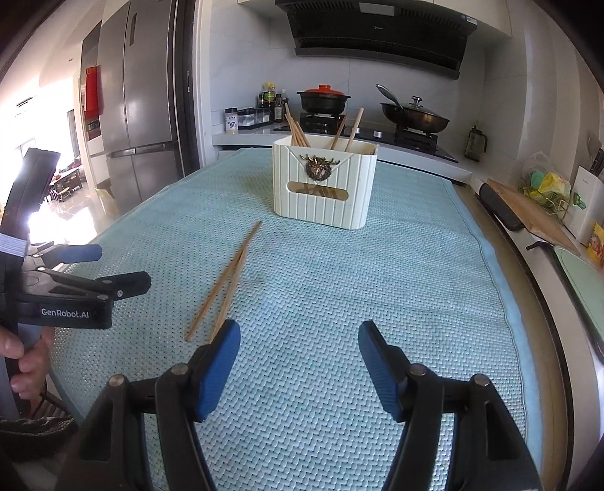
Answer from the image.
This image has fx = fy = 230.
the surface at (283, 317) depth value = 0.231 meters
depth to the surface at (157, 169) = 0.964 meters
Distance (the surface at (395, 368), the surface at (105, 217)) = 2.347 meters
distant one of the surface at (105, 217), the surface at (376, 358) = the surface at (105, 217)
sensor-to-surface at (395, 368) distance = 0.077 meters
